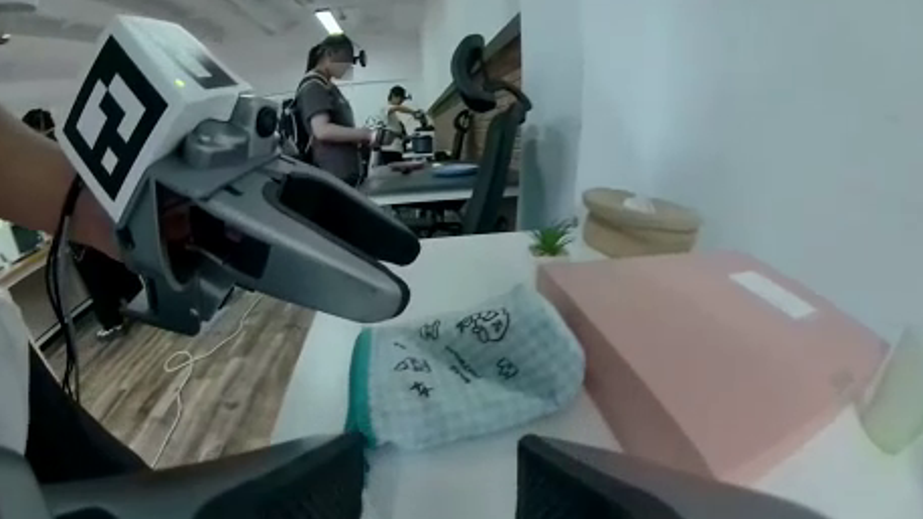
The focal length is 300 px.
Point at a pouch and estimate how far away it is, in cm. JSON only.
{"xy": [467, 366], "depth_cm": 24.2}
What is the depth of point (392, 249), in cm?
18.6
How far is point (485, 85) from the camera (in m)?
0.691
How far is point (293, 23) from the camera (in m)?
3.339
